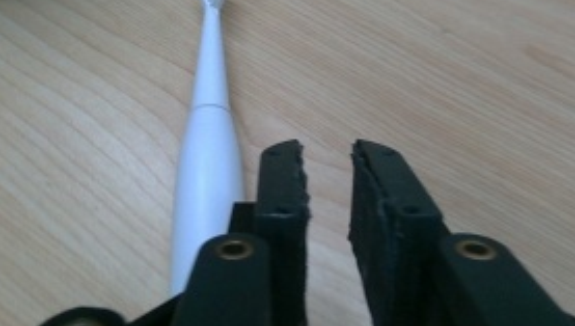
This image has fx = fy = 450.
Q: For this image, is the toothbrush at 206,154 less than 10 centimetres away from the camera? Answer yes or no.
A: No
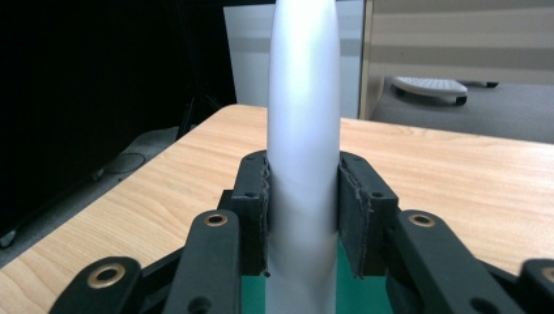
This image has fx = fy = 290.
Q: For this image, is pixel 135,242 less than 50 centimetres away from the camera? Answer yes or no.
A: Yes
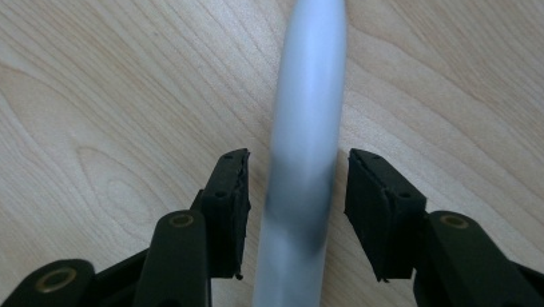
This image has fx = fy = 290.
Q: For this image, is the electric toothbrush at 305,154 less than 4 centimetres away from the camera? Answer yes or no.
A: No
